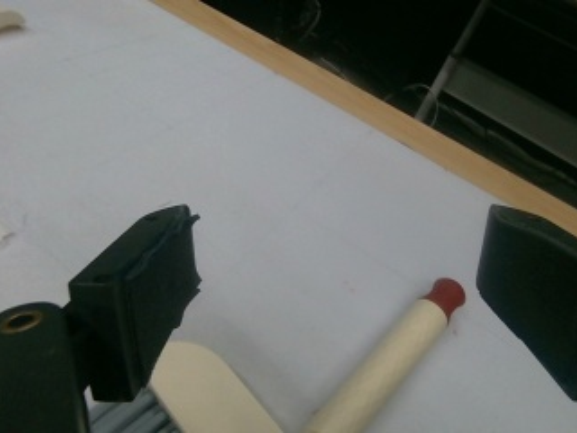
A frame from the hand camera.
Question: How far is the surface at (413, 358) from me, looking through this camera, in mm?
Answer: 221 millimeters.

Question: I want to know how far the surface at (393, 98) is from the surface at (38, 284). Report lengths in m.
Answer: Around 1.656 meters.

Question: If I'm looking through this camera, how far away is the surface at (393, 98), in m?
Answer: It's about 1.659 meters away.

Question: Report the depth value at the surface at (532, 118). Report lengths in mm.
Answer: It's 1425 millimeters away.

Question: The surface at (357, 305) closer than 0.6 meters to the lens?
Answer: Yep

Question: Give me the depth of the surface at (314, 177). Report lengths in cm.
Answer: Its depth is about 31.4 centimeters.

